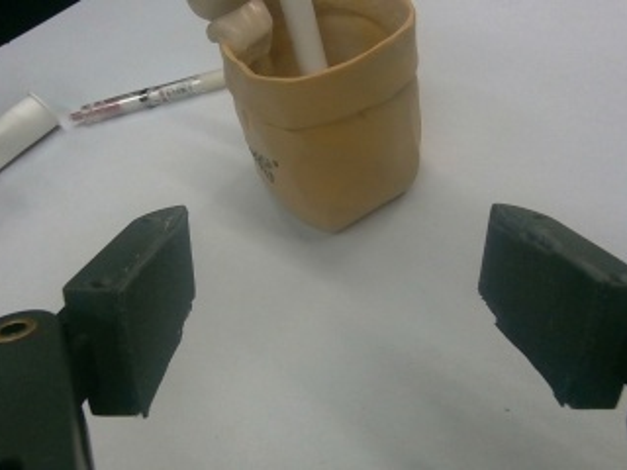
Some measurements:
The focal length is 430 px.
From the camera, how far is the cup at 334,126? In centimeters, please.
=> 14.2 centimeters
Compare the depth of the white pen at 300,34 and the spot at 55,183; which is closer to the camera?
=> The white pen at 300,34
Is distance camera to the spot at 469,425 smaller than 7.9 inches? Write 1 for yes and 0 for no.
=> 1
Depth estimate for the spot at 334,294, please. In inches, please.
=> 6.6 inches
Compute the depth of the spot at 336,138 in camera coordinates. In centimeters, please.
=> 14.6 centimeters
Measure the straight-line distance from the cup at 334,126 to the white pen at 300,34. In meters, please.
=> 0.057 meters
